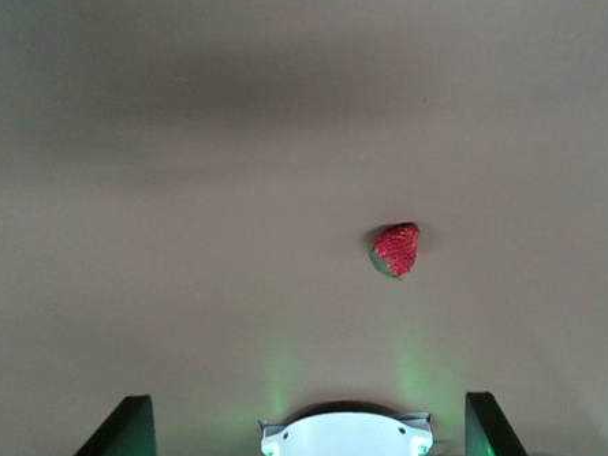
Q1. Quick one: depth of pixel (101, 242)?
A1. Pixel (101, 242) sits about 36.8 cm away.

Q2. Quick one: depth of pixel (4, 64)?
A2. Pixel (4, 64) sits about 26.8 cm away.

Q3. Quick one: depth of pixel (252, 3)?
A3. Pixel (252, 3) sits about 23.6 cm away.

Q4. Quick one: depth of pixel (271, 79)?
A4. Pixel (271, 79) sits about 26.5 cm away.

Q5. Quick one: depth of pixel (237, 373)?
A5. Pixel (237, 373) sits about 50.5 cm away.

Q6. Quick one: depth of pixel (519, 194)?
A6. Pixel (519, 194) sits about 31.6 cm away.

